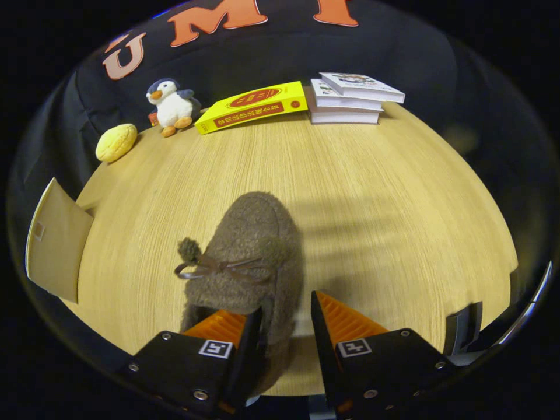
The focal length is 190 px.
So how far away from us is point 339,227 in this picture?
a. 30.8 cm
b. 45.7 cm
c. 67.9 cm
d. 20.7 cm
d
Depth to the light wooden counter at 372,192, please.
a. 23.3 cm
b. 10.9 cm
a
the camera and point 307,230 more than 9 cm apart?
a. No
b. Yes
b
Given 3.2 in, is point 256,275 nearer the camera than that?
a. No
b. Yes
a
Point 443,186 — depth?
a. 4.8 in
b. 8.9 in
b
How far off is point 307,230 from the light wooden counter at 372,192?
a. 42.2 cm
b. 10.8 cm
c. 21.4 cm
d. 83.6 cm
b
